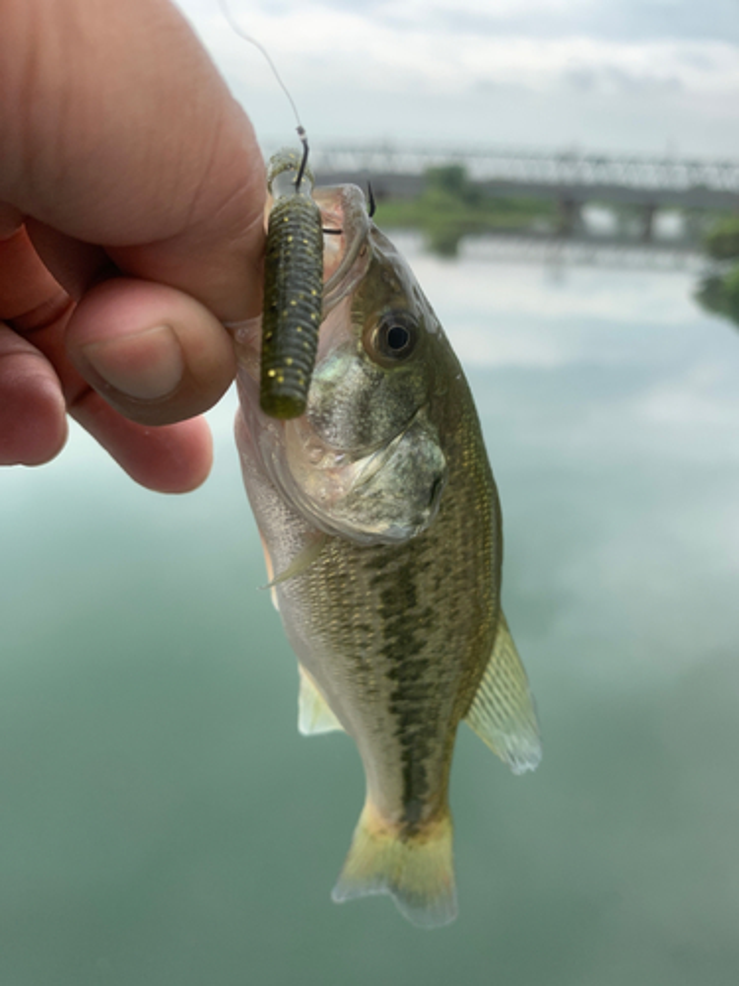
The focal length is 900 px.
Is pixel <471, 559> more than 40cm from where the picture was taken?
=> no
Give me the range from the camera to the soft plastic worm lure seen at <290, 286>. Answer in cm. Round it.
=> The camera is 12cm from the soft plastic worm lure seen at <290, 286>.
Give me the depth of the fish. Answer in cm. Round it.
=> Approximately 17cm.
